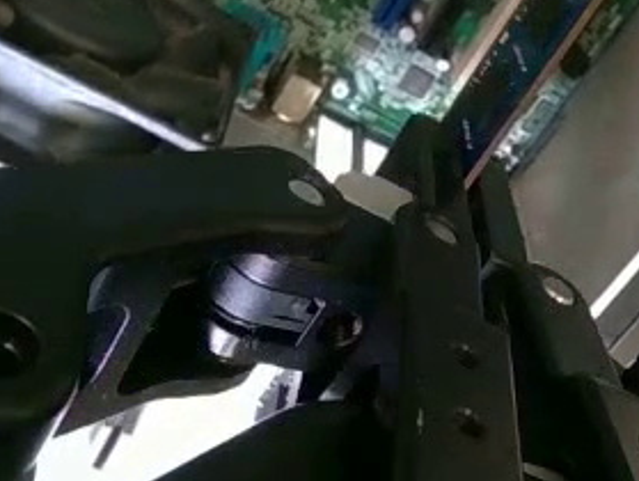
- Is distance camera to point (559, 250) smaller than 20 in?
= yes
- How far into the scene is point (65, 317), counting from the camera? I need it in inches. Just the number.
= 3.1
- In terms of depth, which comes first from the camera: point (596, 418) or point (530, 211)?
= point (596, 418)
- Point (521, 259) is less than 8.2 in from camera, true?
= yes
